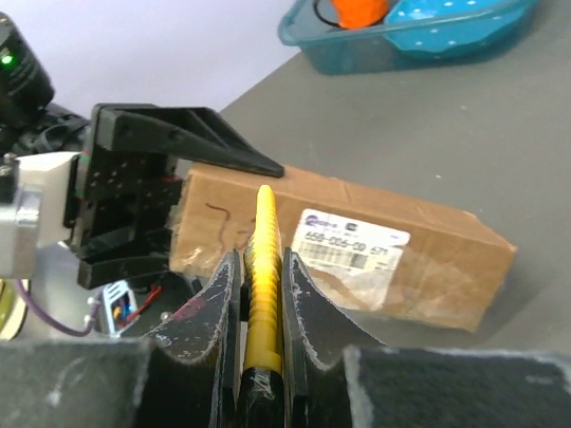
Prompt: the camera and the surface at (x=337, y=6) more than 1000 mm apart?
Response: No

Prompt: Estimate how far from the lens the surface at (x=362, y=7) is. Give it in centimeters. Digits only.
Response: 65.2

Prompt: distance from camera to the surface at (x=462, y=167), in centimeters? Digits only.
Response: 44.2

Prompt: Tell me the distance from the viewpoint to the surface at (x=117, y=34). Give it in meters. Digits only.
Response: 0.631

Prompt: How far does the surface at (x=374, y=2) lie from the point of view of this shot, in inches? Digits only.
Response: 25.6

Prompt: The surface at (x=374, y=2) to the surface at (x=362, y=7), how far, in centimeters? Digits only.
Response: 2.2

